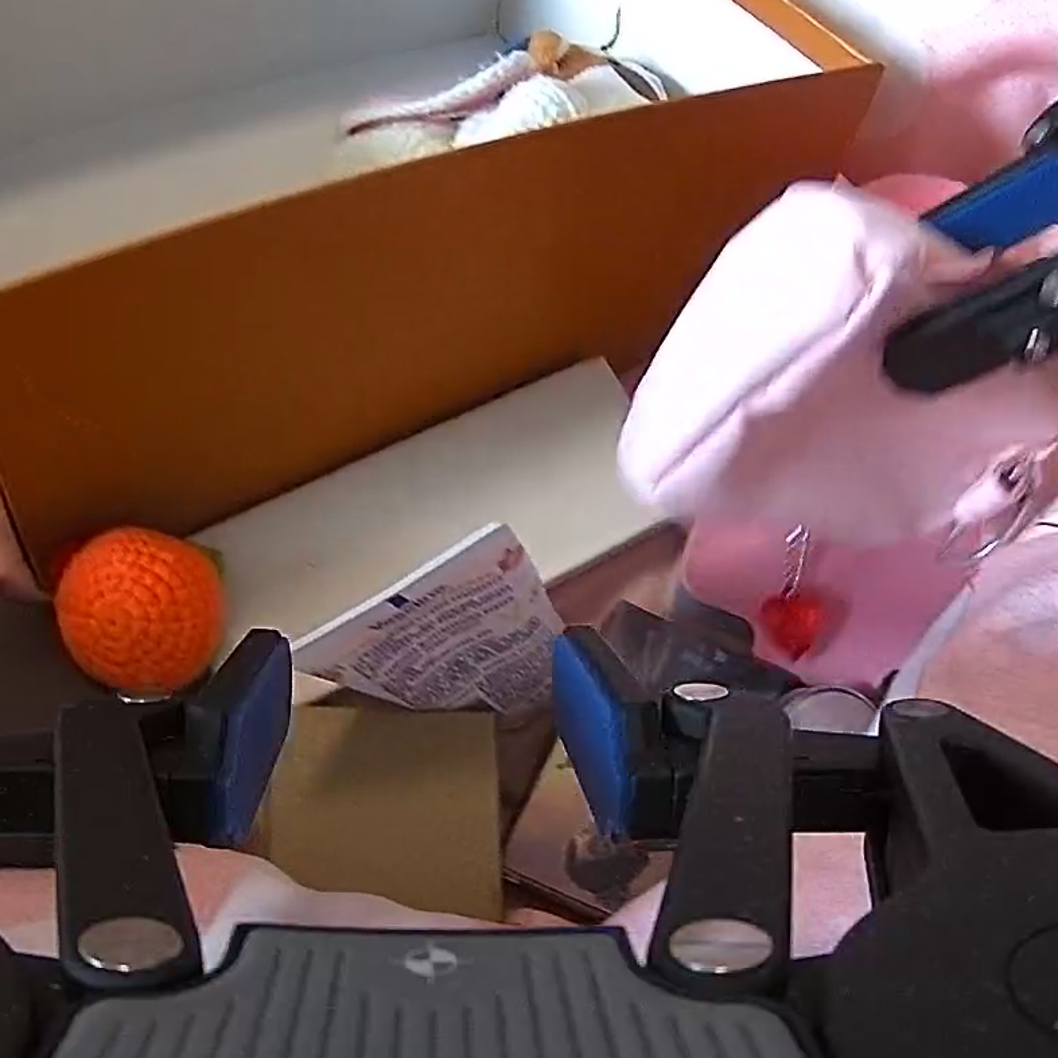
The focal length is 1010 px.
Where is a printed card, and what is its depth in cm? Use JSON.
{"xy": [436, 638], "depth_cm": 22.8}
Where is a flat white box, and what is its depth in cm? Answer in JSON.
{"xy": [423, 496], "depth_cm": 29.7}
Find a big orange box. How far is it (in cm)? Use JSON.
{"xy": [357, 310], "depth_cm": 25.6}
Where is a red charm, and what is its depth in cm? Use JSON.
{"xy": [794, 617], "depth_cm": 27.9}
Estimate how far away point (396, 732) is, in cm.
24.9
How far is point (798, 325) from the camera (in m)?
0.197
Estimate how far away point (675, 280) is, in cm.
32.8
